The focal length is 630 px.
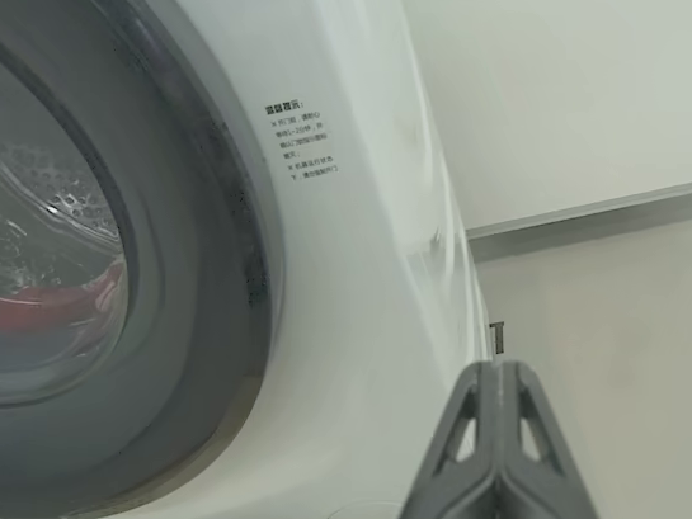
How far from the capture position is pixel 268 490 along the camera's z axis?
50.8 centimetres

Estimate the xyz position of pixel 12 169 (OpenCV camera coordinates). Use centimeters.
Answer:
(-21.9, -5.6, 47.8)

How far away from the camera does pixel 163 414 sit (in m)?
0.436

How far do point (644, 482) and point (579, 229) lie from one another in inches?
25.53

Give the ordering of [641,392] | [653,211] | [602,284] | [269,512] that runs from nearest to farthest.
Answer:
[269,512] < [641,392] < [602,284] < [653,211]

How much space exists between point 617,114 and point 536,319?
336mm

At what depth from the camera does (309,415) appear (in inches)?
18.38

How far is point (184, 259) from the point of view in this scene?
38.5 centimetres

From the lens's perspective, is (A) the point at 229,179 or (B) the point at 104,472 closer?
(A) the point at 229,179

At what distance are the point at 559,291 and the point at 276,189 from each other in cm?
69.3

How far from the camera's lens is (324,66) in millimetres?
365

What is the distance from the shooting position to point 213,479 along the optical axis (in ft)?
1.656

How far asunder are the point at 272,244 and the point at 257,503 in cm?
24.9

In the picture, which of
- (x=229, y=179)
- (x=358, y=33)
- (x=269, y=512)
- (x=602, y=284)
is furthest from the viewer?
(x=602, y=284)

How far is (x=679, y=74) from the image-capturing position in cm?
90.0

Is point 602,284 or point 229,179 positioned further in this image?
point 602,284

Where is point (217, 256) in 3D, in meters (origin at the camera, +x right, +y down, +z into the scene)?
(-0.070, 0.000, 0.372)

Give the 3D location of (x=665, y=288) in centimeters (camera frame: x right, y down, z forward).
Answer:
(47.3, 3.6, 87.0)

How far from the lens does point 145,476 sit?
17.93 inches

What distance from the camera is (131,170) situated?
37.4cm

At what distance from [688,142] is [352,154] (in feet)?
2.545

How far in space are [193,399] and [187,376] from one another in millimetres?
16
